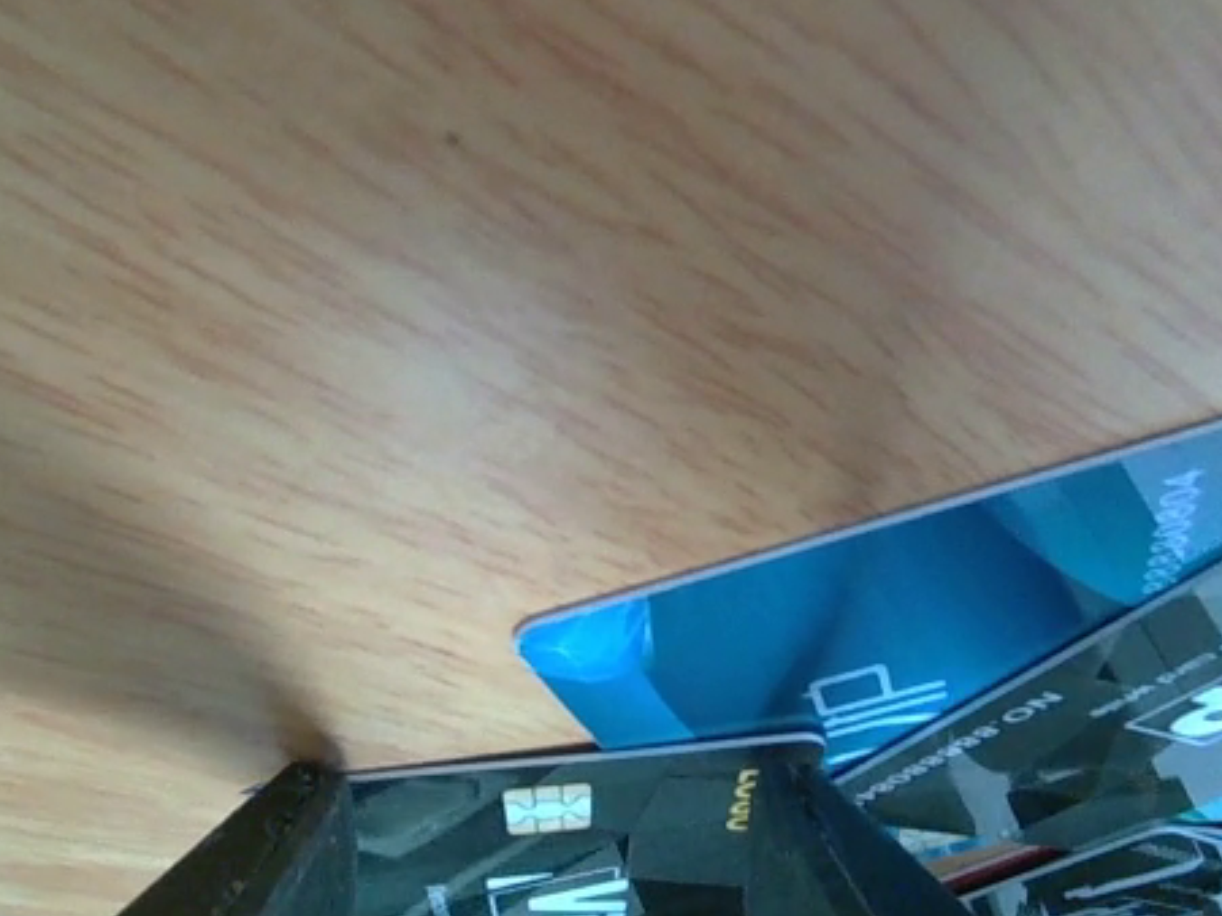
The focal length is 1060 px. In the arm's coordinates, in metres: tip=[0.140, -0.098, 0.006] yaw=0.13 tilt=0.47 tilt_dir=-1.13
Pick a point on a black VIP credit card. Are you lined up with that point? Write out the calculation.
Black VIP credit card: pixel (518, 876)
Going straight down, the gripper lands at: (545, 775)
Offset right in the picture ≈ -0.003 m
Offset up in the picture ≈ -0.027 m
Picture right, in the arm's axes = (cos(yaw), sin(yaw)) = (cos(0.13), sin(0.13)) = (0.992, 0.130)
Picture up, in the arm's axes = (-sin(yaw), cos(yaw)) = (-0.130, 0.992)
Move = offset right × picture right + offset up × picture up = -0.003 × (0.992, 0.130) + (-0.027) × (-0.130, 0.992) = (0.001, -0.027) m
Goal = tip + move = (0.140, -0.098) + (0.001, -0.027) = (0.141, -0.125) m
Length of the move = √(0.001² + (-0.027)²) = 0.027 m
Lined up (within 0.02 m)? 0.027 ≥ 0.02, so no
